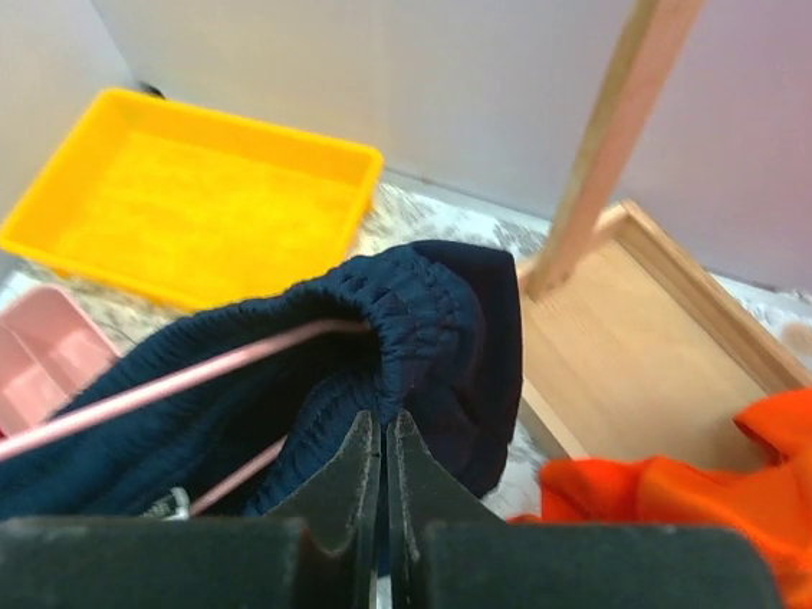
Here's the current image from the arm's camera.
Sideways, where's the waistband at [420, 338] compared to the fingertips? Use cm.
Right: 1 cm.

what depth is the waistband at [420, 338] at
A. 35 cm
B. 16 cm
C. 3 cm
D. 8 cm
B

